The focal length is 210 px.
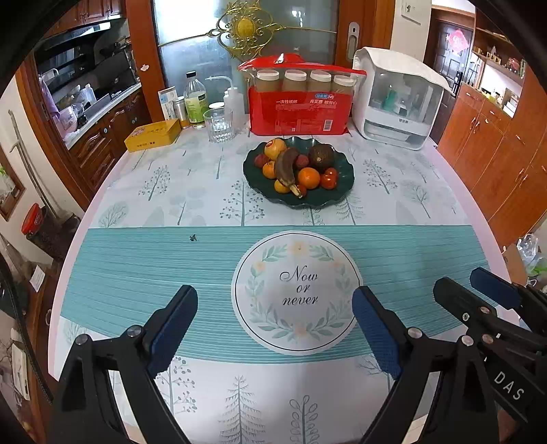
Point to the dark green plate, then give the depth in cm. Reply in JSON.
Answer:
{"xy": [324, 195], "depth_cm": 40.8}

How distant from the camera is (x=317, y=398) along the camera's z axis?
0.692ft

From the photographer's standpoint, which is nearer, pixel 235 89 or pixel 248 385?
pixel 248 385

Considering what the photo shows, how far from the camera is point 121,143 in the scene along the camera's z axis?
1.323m

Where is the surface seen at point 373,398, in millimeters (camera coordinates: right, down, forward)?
(144, 237, 200)

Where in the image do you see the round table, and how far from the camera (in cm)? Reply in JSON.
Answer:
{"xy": [144, 273], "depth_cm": 31.7}

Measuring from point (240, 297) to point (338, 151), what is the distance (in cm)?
44.3

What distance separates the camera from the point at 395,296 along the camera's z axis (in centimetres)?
29.1

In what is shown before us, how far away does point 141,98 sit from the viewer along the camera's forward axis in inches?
57.71

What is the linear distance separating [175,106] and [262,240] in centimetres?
55.7

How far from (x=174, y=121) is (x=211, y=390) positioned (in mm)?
714

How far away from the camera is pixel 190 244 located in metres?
0.352

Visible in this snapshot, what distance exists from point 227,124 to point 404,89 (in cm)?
52.2

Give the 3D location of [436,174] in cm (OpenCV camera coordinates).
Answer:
(50.8, -17.7, 48.5)

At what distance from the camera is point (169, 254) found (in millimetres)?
340

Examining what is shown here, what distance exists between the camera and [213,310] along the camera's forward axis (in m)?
0.287

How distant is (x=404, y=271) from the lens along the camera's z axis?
0.316 m

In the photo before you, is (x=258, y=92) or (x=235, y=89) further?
(x=235, y=89)

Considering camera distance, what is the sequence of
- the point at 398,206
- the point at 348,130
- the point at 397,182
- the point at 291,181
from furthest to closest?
the point at 348,130
the point at 397,182
the point at 398,206
the point at 291,181
